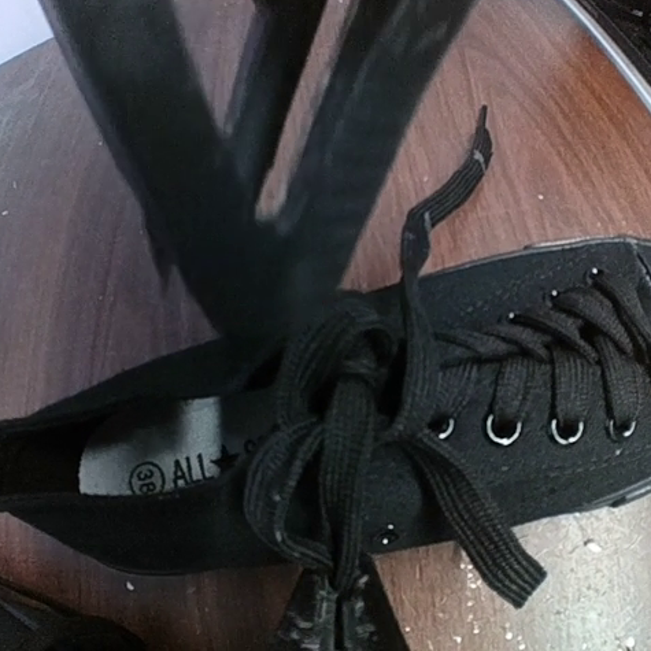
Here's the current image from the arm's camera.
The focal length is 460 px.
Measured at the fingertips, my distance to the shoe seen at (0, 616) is 5 inches.
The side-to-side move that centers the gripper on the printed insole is 2 inches to the left.
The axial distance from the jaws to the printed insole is 2 inches.
